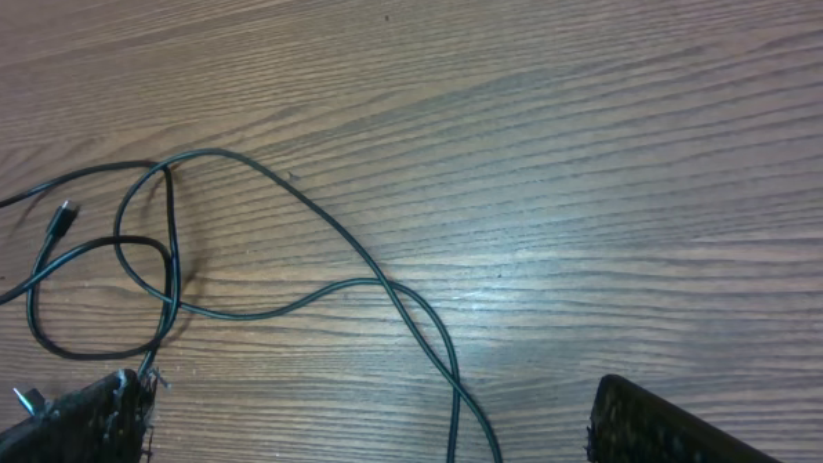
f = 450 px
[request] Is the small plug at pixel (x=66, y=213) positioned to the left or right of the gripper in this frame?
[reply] Left, I think.
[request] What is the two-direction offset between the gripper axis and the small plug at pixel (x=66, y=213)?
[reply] It's 9.8 inches to the left and 2.5 inches down in the gripper's frame.
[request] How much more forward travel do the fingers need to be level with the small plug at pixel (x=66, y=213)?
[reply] Looks like 10.0 inches.
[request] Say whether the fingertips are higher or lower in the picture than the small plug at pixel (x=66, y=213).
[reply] The fingertips are lower in the picture.
